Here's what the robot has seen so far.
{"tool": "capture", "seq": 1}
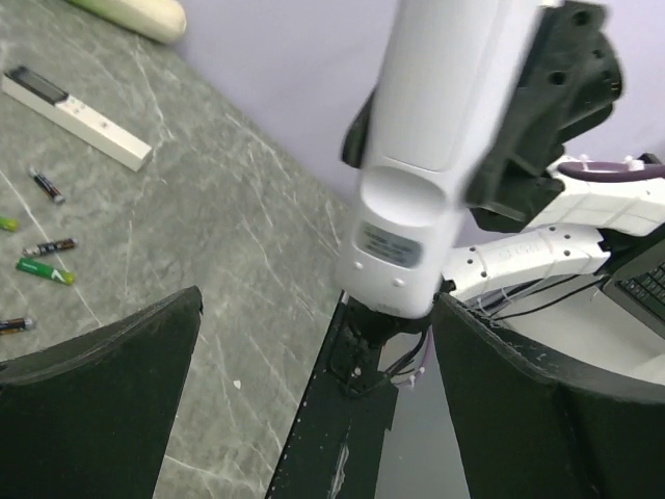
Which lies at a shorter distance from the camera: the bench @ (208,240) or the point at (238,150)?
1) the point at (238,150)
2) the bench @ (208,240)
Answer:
2) the bench @ (208,240)
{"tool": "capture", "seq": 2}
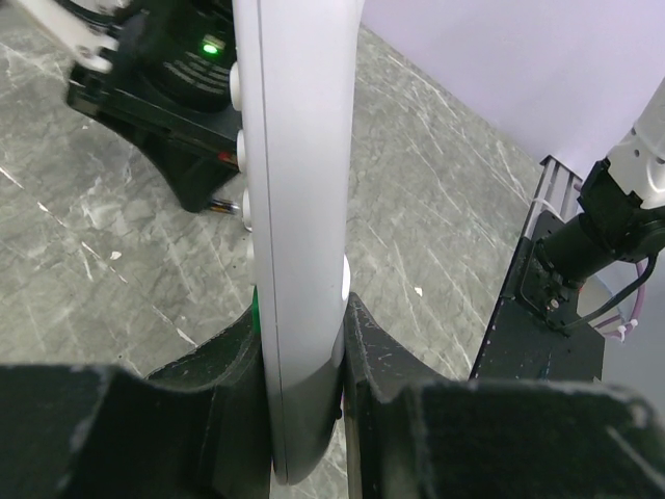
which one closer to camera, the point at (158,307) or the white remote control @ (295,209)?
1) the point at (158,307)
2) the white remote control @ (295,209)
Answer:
2) the white remote control @ (295,209)
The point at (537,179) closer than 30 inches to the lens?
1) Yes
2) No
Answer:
1) Yes
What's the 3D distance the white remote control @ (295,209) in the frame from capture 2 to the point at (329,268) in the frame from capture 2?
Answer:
0.6 inches.
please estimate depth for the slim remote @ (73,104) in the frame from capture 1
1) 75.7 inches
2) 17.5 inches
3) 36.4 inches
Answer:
2) 17.5 inches
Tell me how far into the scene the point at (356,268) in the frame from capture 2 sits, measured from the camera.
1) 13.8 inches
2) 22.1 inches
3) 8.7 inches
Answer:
1) 13.8 inches
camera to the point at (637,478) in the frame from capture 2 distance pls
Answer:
1.1 inches.
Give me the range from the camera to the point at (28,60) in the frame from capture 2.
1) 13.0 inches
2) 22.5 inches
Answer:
1) 13.0 inches
